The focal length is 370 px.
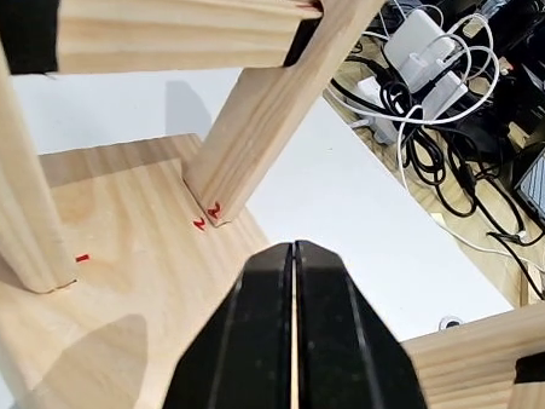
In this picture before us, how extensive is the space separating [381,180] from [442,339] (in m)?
0.277

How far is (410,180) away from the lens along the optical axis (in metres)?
0.455

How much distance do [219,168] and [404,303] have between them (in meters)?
0.204

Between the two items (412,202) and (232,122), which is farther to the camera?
(412,202)

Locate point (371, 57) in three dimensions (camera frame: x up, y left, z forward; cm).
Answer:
(23.1, -15.7, 58.8)

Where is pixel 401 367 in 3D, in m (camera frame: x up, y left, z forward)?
(-0.027, -0.022, 0.059)

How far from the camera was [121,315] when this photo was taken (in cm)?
16.3

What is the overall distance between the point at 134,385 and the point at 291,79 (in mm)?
149

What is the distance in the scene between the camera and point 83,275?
0.166 meters

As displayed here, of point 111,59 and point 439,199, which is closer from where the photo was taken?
point 111,59

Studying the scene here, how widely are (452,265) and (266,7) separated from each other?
0.341 m

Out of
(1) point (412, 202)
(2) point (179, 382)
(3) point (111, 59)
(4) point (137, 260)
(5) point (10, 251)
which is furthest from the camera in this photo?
(1) point (412, 202)

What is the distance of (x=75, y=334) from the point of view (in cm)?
15.3

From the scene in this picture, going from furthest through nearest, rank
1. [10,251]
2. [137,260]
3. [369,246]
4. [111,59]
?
1. [369,246]
2. [137,260]
3. [10,251]
4. [111,59]

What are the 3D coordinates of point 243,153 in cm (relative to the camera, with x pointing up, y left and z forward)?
(2.7, 1.5, 19.6)

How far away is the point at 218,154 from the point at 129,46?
0.096m

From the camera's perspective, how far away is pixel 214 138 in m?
0.204

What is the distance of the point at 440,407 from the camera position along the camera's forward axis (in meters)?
0.146

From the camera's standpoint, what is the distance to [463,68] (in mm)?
511

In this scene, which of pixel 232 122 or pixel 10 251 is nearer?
pixel 10 251

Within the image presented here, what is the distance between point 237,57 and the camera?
141 millimetres

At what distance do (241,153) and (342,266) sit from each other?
0.127 metres

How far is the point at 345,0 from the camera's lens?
151mm
